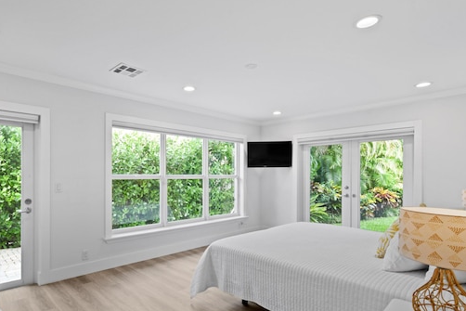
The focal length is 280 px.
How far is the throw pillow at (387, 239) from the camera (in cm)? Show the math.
Edge pixels: (397, 217), (376, 257)
Physical size ≈ 36.3 cm
Size in pixels = √((397 - 376)² + (257 - 217)²) = 45 px
Distance from the camera = focal length · physical size / size in pixels = 280 · 36.3 / 45 = 225.9 cm
